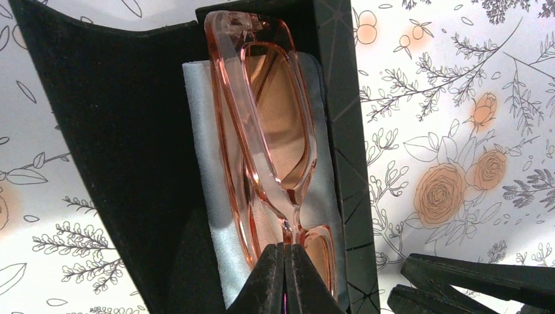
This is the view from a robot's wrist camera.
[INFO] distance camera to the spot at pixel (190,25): 11.0 centimeters
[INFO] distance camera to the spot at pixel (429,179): 16.4 centimeters
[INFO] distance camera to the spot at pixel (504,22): 15.8 centimeters
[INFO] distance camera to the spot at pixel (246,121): 9.6 centimeters
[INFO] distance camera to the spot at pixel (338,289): 12.4 centimeters
